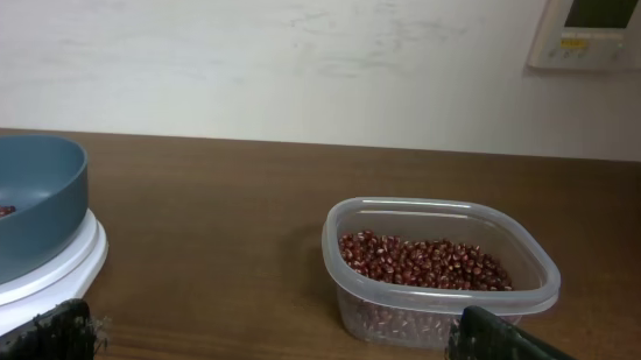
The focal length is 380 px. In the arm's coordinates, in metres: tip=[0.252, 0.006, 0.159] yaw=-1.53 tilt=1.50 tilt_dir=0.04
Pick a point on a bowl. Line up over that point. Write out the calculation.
Bowl: at (2, 202)
Going straight down, the gripper lands: below the image
Error right in the image ~ -0.268 m
Error up in the image ~ 0.244 m
Image right, in the arm's axes = (cos(yaw), sin(yaw)) = (cos(-1.53), sin(-1.53)) = (0.041, -0.999)
Image up, in the arm's axes = (-sin(yaw), cos(yaw)) = (0.999, 0.041)
Move = error right * image right + error up * image up = -0.268 * (0.041, -0.999) + 0.244 * (0.999, 0.041) = (0.233, 0.278) m
Goal = tip + move = (0.252, 0.006) + (0.233, 0.278) = (0.485, 0.284) m
Length of the move = sqrt(0.233**2 + 0.278**2) = 0.363 m
Lined up before moving (within 0.02 m)? 0.363 >= 0.02, so no
